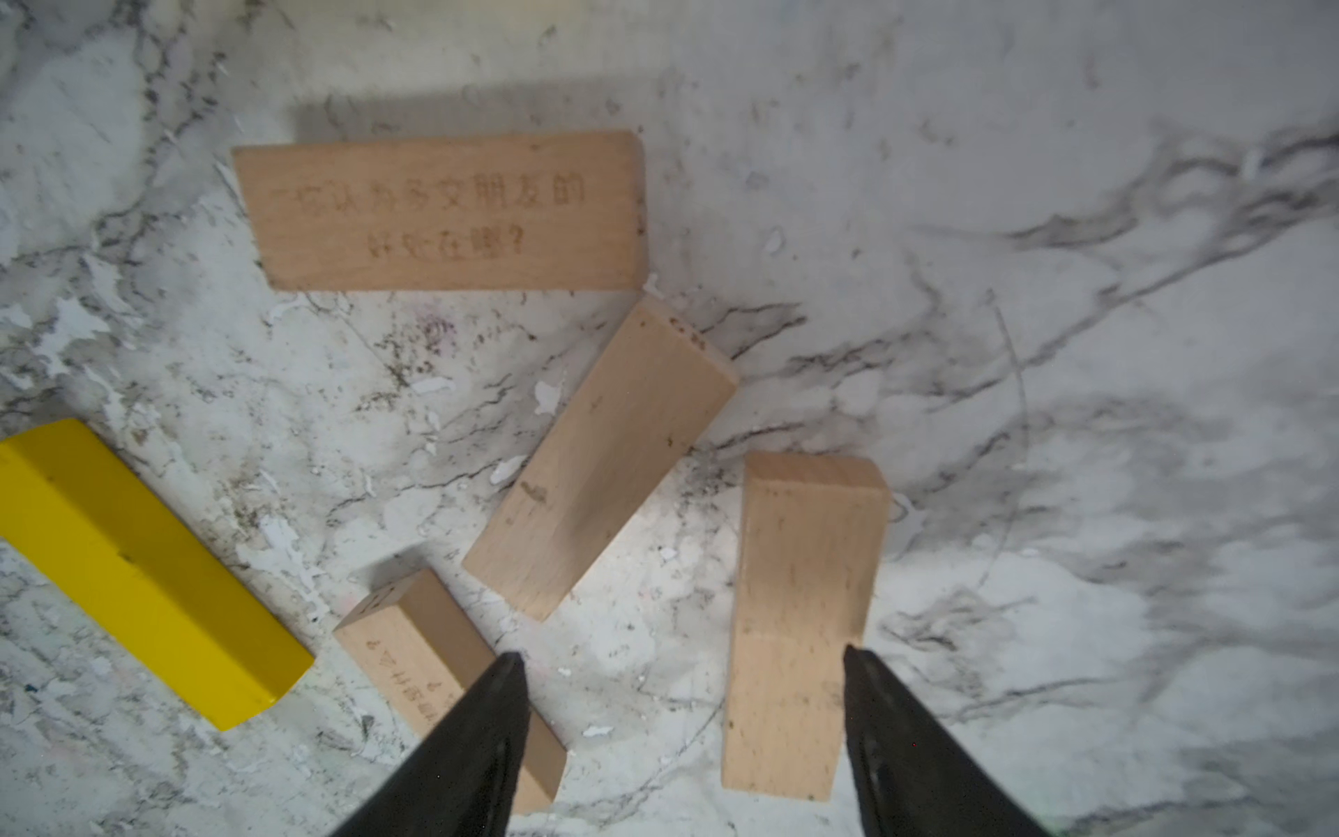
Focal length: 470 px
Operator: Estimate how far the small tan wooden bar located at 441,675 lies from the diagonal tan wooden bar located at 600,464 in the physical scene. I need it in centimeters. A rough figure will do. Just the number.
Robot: 8
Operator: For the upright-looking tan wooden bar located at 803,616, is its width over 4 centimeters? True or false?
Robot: false
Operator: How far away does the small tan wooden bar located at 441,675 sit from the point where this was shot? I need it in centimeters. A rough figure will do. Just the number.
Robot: 13
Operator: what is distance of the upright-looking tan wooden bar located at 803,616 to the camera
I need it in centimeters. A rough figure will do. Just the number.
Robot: 11
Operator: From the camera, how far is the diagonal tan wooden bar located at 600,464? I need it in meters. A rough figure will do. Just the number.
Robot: 0.10
